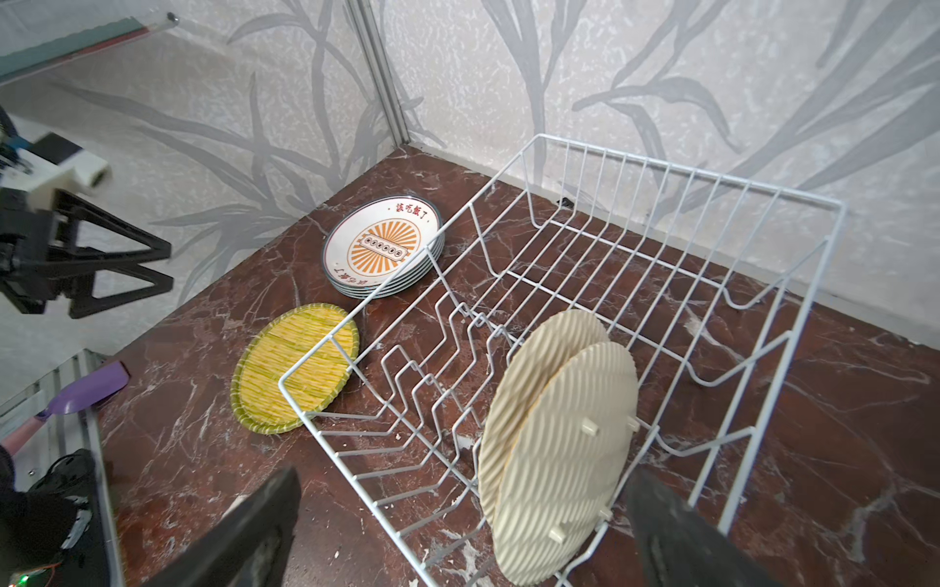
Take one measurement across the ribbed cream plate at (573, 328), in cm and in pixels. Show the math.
Actual size ≈ 13.8 cm
Opposite edges: (478, 479), (583, 311)
Size in the image = √((583 - 478)² + (479 - 311)²) = 198 px
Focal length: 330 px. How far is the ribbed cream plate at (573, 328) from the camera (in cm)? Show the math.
Depth = focal length × actual size / size in the image = 330 × 13.8 / 198 = 23.0 cm
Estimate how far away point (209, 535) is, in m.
0.069
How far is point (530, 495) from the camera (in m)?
0.206
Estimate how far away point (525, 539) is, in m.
0.212
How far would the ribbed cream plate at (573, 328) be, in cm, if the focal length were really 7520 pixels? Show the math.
Depth = focal length × actual size / size in the image = 7520 × 13.8 / 198 = 524.1 cm
